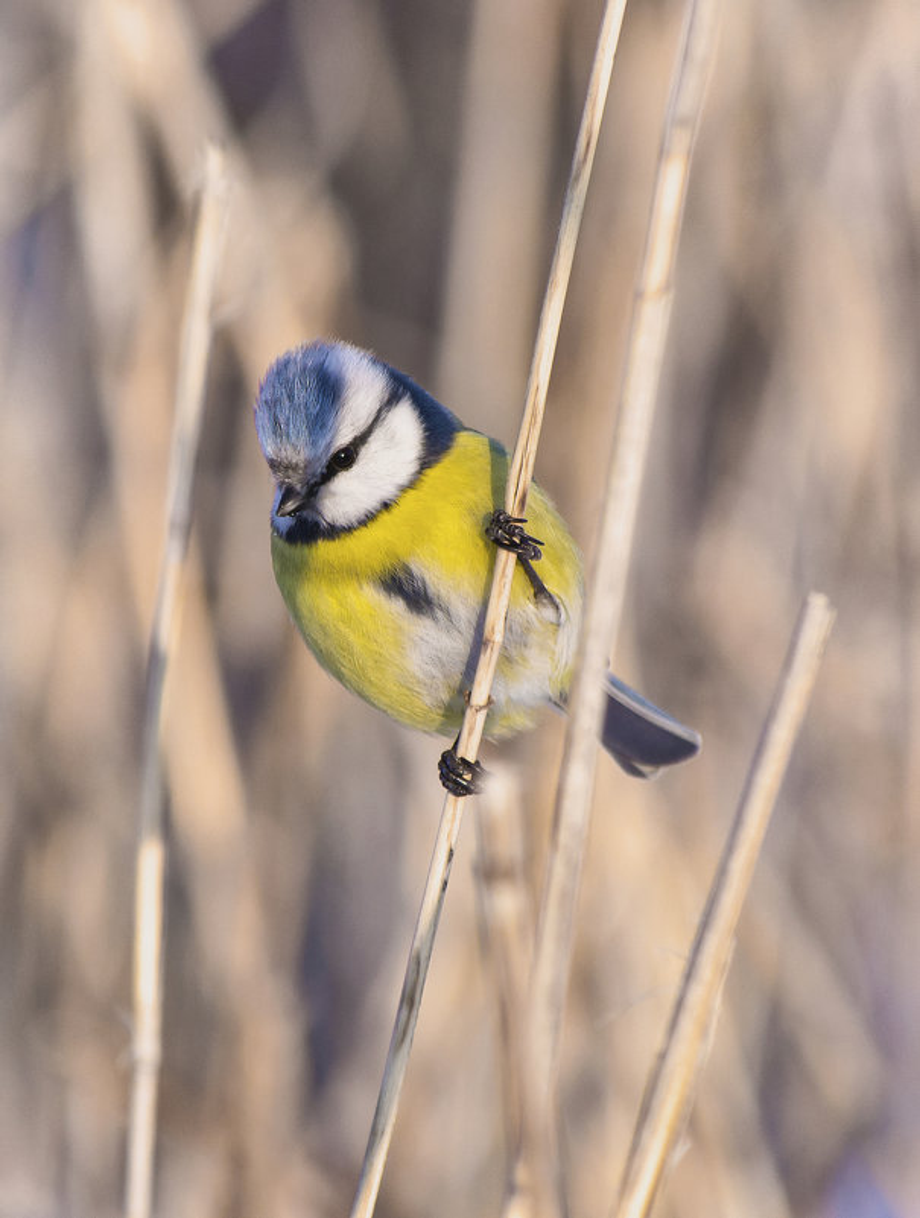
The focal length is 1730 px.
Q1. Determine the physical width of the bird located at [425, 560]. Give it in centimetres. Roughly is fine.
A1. It measures about 5 cm.

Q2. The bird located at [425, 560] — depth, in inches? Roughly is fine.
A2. It's about 11 in away.

